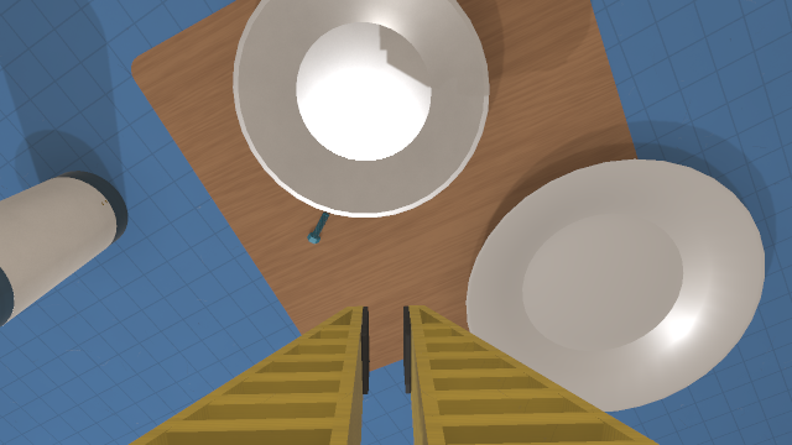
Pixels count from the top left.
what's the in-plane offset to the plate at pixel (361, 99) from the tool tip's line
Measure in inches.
Left by 0.5 inches / up by 1.8 inches

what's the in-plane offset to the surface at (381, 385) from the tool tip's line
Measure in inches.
Left by 0.1 inches / down by 7.2 inches

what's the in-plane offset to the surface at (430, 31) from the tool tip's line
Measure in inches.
Right by 1.1 inches / up by 3.4 inches

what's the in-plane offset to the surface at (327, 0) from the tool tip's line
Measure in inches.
Left by 1.3 inches / up by 4.0 inches

